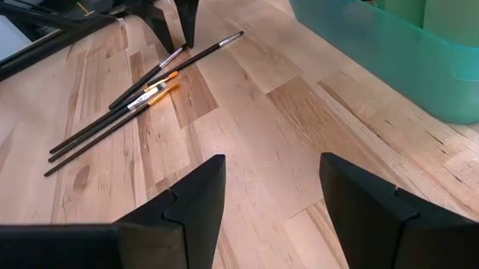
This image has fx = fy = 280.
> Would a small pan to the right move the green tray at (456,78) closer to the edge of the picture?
No.
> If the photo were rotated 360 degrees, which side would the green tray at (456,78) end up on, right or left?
Right.
